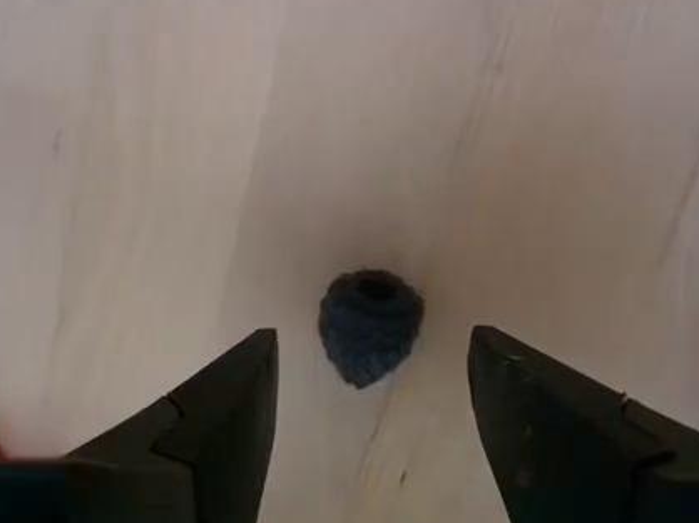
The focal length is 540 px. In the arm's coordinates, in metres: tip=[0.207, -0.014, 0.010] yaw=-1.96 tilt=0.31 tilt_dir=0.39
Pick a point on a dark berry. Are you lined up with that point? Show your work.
Dark berry: pixel (368, 324)
Where the gripper would land: (365, 344)
Error right in the picture ≈ 0.000 m
Error up in the picture ≈ 0.004 m
Picture right, in the arm's axes = (cos(yaw), sin(yaw)) = (cos(-1.96), sin(-1.96)) = (-0.379, -0.925)
Picture up, in the arm's axes = (-sin(yaw), cos(yaw)) = (0.925, -0.379)
Move = error right * picture right + error up * picture up = 0.000 * (-0.379, -0.925) + 0.004 * (0.925, -0.379) = (0.004, -0.002) m
Goal = tip + move = (0.207, -0.014) + (0.004, -0.002) = (0.211, -0.016) m
Length of the move = sqrt(0.004^2 + (-0.002)^2) = 0.004 m
Lined up (within 0.02 m)? 0.004 < 0.02, so yes
